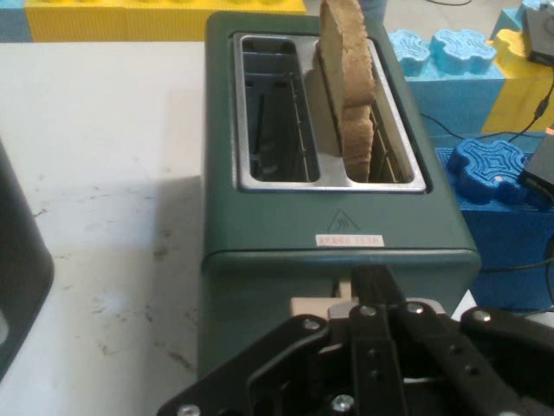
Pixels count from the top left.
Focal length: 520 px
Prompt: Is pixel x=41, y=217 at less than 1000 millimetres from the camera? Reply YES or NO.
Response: YES

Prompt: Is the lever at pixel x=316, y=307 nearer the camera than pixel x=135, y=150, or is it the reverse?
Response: The lever at pixel x=316, y=307

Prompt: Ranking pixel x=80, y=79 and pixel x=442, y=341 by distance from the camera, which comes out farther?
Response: Pixel x=80, y=79

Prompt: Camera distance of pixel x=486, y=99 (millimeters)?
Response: 1098 millimetres

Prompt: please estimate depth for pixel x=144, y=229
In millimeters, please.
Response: 427 millimetres

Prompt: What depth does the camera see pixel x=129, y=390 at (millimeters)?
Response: 335 millimetres

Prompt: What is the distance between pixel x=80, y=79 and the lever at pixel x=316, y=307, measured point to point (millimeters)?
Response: 445 millimetres

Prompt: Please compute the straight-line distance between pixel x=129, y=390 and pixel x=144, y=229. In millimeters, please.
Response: 136 millimetres

